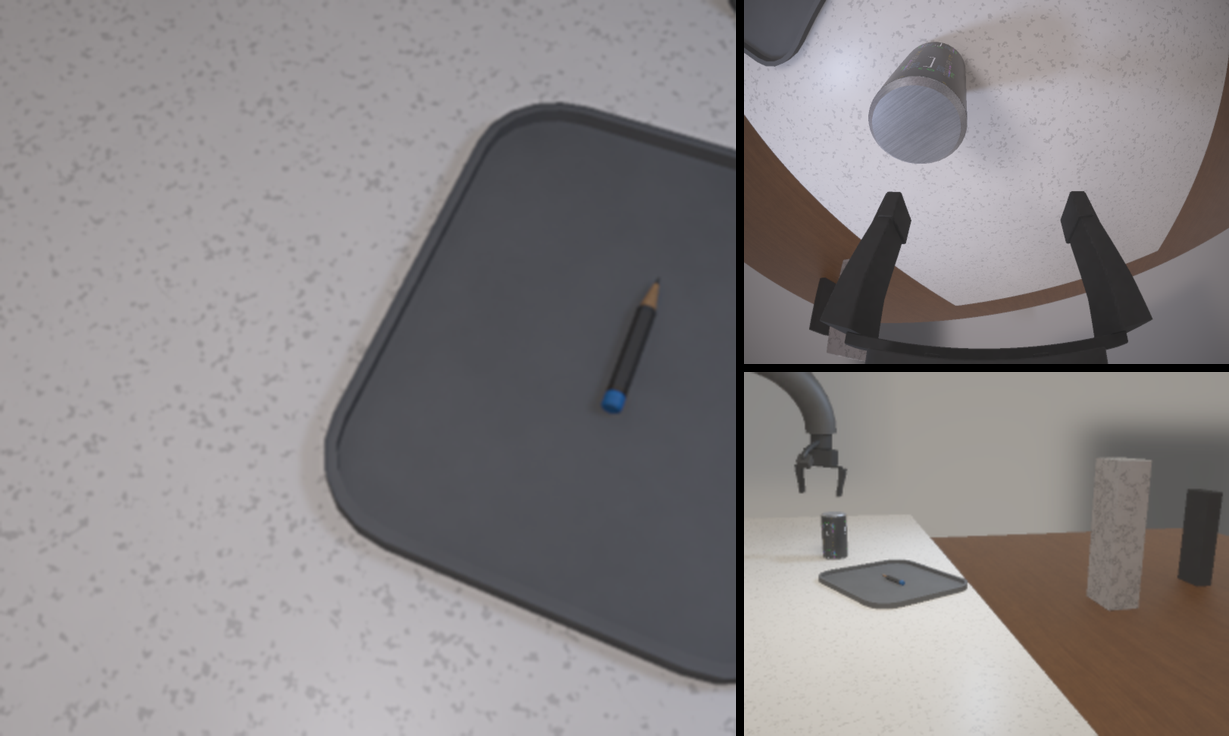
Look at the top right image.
Determine how far the end effector tips are from the can at (922, 106). Use mm.
Around 70 millimetres to the can at (922, 106).

